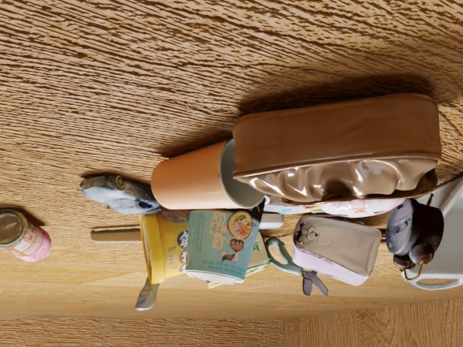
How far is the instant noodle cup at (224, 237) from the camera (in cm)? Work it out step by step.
Endpoints: (223, 209), (223, 283)
True size ~ 9.9 cm
Size in pixels = 283 - 209 = 74 px
Focal length ~ 720 px
Depth = focal length * true size / size in pixels = 720 * 9.9 / 74 = 96.3 cm
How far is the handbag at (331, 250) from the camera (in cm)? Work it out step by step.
Endpoints: (293, 238), (376, 258)
True size ~ 14.9 cm
Size in pixels = sqrt((376 - 293)**2 + (258 - 238)**2) = 85 px
Depth = focal length * true size / size in pixels = 720 * 14.9 / 85 = 126.2 cm
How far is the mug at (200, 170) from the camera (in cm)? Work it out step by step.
Endpoints: (153, 194), (264, 194)
True size ~ 12.4 cm
Size in pixels = 264 - 153 = 111 px
Depth = focal length * true size / size in pixels = 720 * 12.4 / 111 = 80.4 cm
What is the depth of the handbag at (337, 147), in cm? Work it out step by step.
Endpoints: (234, 155), (441, 143)
True size ~ 20.2 cm
Size in pixels = sqrt((441 - 234)**2 + (155 - 143)**2) = 207 px
Depth = focal length * true size / size in pixels = 720 * 20.2 / 207 = 70.3 cm
